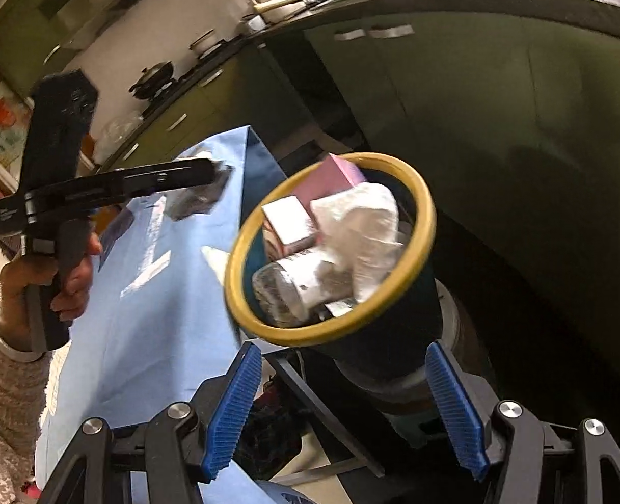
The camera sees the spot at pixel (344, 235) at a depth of 10.1 in.
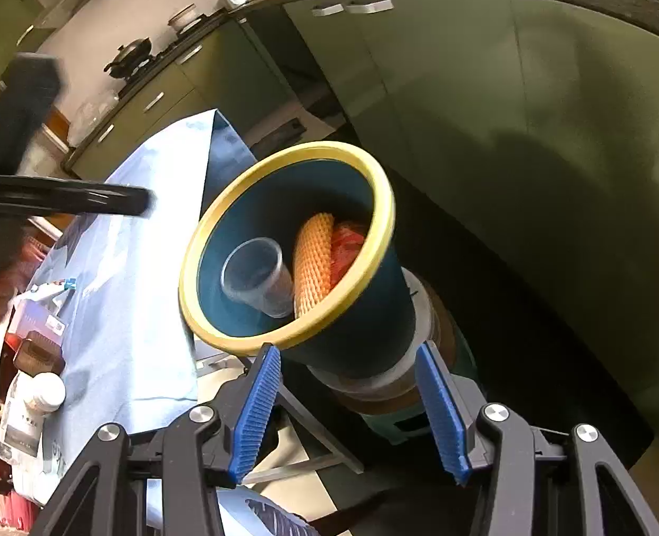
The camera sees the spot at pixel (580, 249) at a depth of 16.1 in.
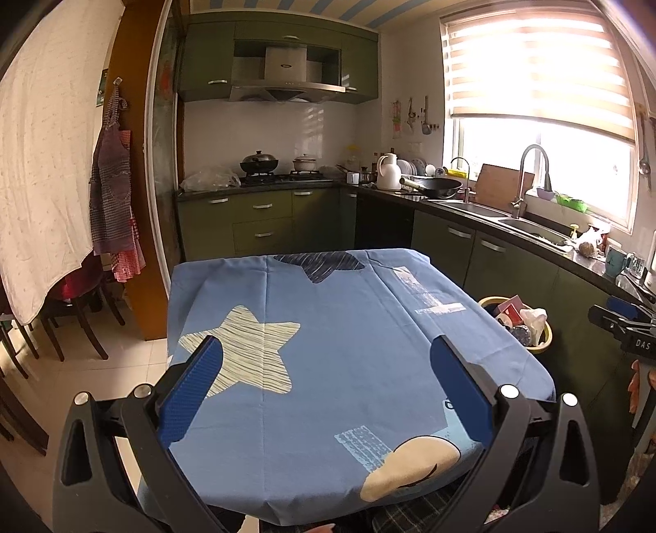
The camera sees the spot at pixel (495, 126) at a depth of 47.2 in.
